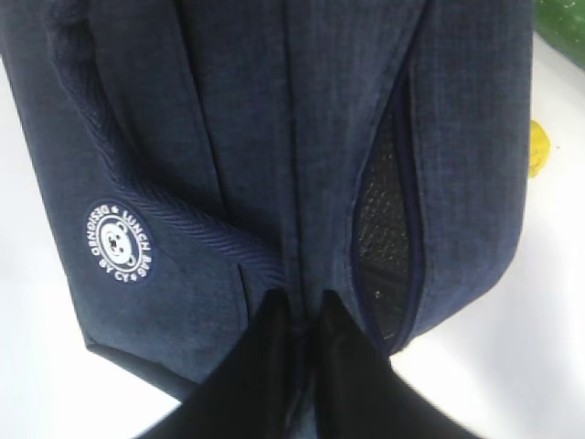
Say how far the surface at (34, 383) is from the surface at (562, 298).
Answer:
39.6 centimeters
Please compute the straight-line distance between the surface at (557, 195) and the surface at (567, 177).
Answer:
1.5 centimeters
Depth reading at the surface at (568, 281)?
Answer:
34.9 centimeters
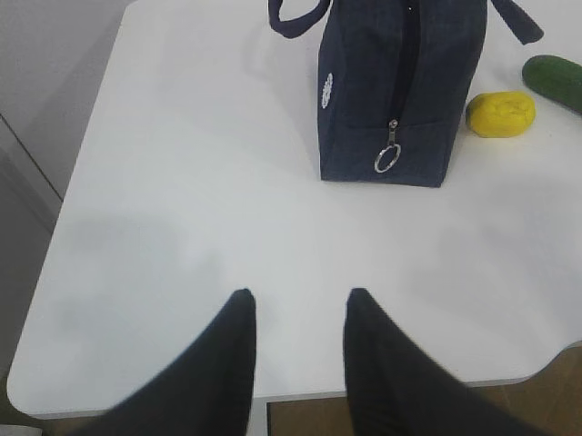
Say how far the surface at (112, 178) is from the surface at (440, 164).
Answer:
34.0 centimeters
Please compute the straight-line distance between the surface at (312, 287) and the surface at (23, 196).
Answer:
68.7 centimeters
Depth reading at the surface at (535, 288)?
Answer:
38.6 centimeters
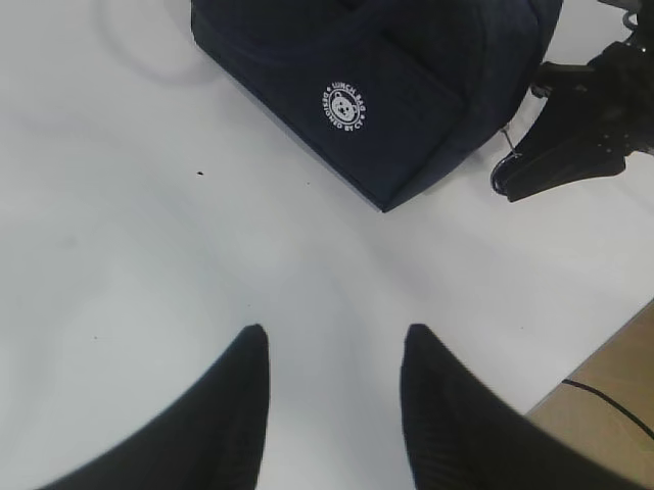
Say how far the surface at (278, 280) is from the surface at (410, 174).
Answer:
11.9 centimeters
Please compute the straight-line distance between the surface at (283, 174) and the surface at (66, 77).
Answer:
18.1 centimeters
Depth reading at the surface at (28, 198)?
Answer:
34.9 centimeters
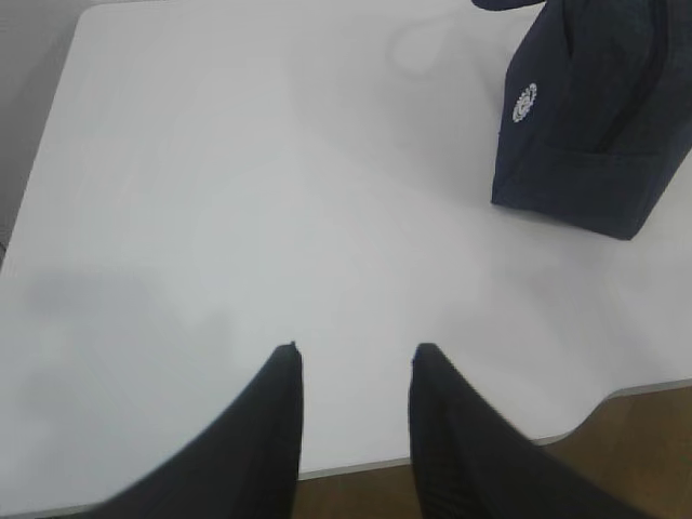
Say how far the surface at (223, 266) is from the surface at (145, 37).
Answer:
24.7 centimeters
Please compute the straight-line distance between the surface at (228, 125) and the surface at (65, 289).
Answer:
14.7 centimeters
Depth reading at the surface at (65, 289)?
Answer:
30.1 centimeters
